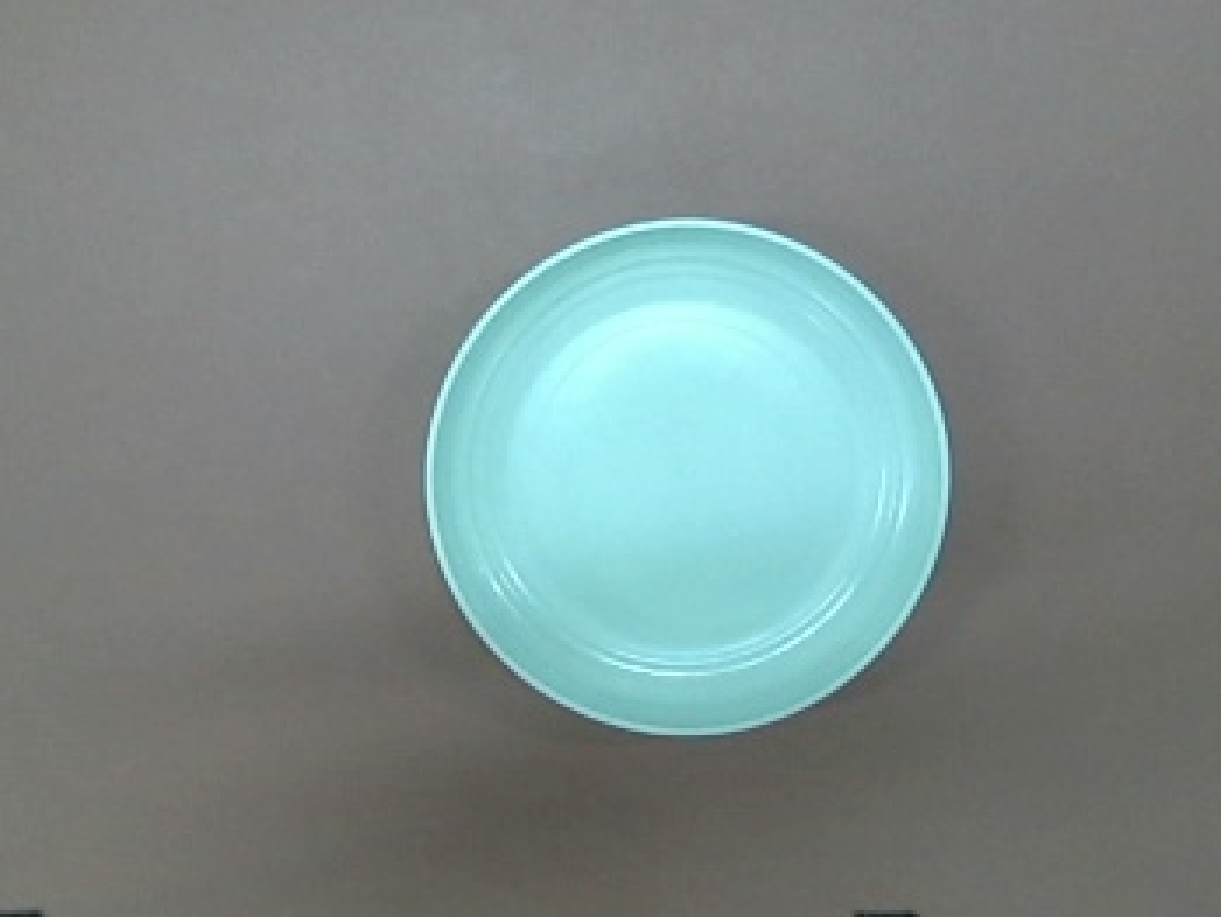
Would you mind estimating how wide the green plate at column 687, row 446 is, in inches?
7.7 inches
